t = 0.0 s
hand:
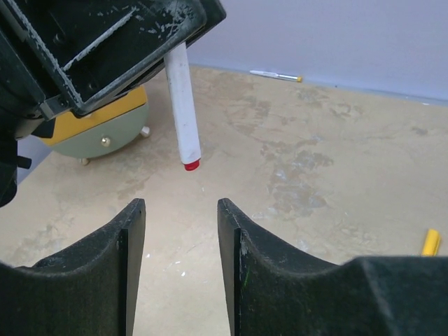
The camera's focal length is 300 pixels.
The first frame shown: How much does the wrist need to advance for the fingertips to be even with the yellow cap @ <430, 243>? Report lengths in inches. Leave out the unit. 3.5
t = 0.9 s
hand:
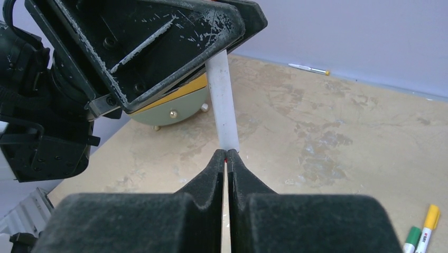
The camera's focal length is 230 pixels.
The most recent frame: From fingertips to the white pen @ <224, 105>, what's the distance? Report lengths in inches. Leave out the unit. 1.4
